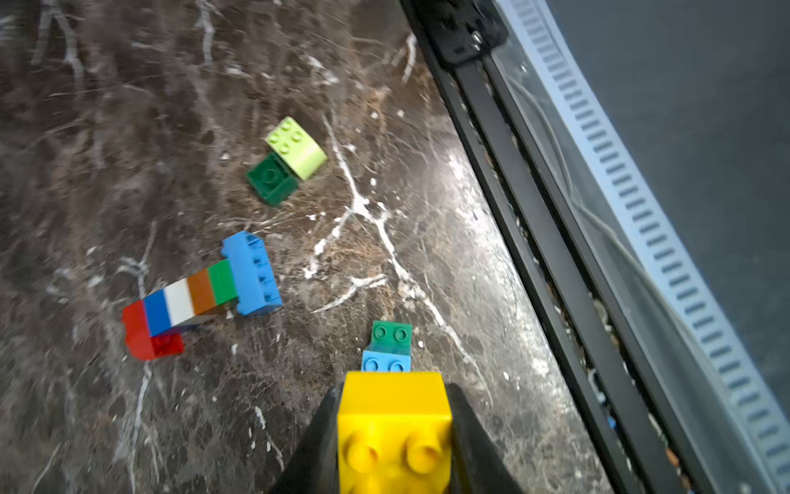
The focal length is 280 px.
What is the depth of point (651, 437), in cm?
20.8
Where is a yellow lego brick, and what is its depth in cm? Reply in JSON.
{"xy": [393, 414], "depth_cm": 7.6}
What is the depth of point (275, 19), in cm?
31.8
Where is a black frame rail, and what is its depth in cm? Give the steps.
Pixel: (519, 187)
Edges: (514, 264), (582, 234)
Span in the image = √((582 - 514)² + (264 - 234)²) = 74 px
Actual span ≈ 6.2 cm
Depth = focal length × actual span / span in the image = 280 × 6.2 / 74 = 23.5 cm
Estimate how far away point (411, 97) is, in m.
0.283
